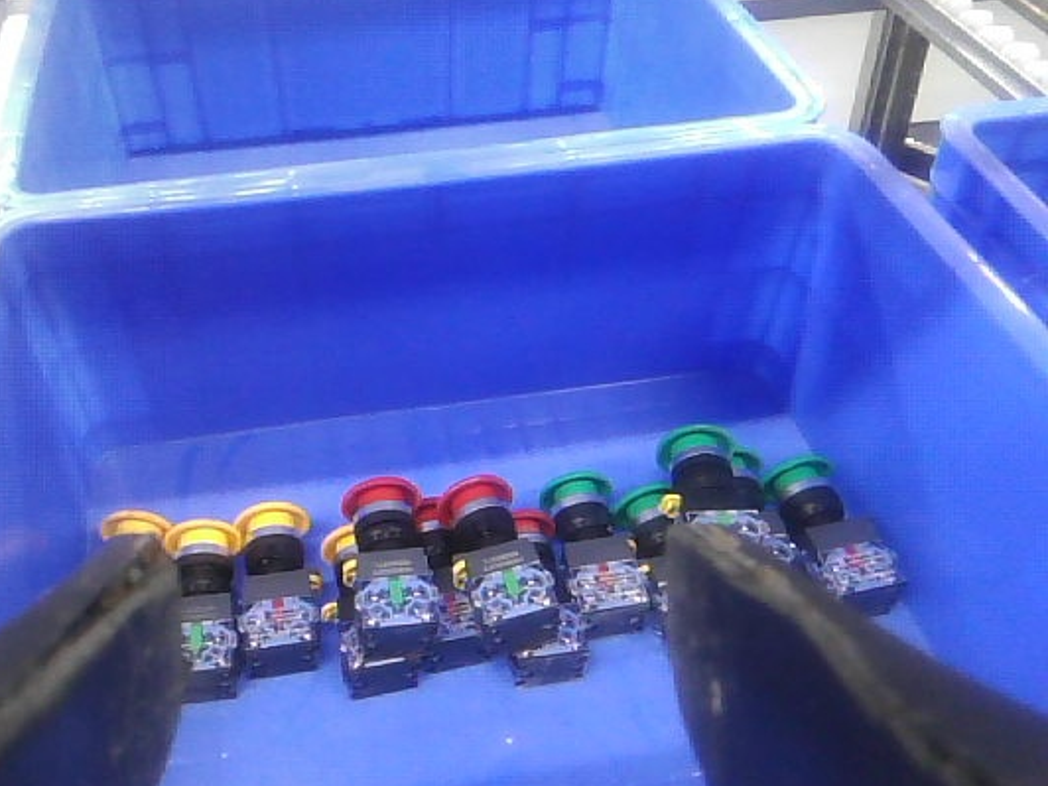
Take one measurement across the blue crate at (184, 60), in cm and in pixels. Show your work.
Actual span ≈ 42.8 cm
Edge pixels: (15, 79), (756, 29)
Span in pixels = sqrt((756 - 15)^2 + (79 - 29)^2) = 743 px
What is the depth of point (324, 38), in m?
0.734
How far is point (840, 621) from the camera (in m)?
0.085
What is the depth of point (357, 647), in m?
0.427
